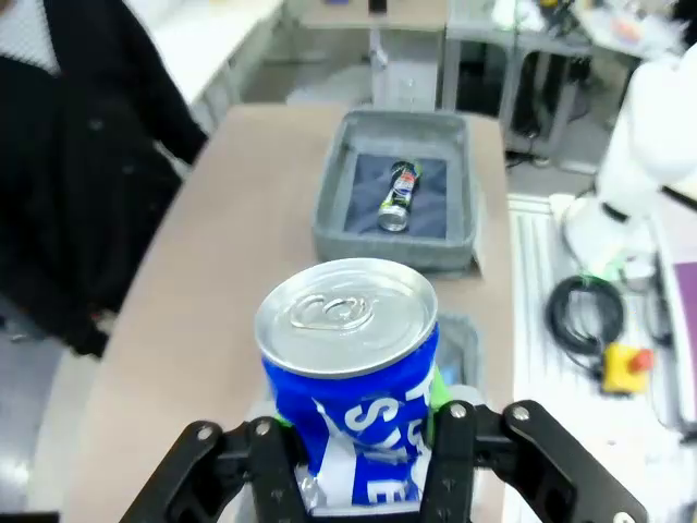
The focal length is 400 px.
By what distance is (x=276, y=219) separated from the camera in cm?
64.2

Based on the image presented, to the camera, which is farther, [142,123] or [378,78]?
[378,78]

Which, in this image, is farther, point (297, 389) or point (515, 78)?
point (515, 78)

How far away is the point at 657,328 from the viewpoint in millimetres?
593

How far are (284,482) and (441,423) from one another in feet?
0.14

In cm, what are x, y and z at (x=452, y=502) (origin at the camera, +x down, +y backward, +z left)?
(4.9, -7.1, -2.2)

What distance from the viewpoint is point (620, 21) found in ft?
4.01

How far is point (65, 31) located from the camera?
0.43 metres

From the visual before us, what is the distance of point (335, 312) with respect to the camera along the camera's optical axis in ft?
0.37

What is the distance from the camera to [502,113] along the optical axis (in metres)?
1.61

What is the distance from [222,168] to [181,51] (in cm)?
71.0

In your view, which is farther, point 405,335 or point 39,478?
point 39,478

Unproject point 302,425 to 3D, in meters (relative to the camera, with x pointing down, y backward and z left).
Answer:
(0.045, -0.106, 0.013)

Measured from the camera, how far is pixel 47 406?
1.36 m

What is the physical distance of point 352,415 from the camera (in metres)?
0.10

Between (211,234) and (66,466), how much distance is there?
143.4 centimetres

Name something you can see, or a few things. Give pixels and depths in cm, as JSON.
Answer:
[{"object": "Can basket", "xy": [339, 218], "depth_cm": 62.1}, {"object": "dented can", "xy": [398, 196], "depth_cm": 58.6}, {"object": "blue can", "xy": [349, 381], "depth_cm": 9.5}]

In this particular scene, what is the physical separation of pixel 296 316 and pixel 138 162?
0.66 m
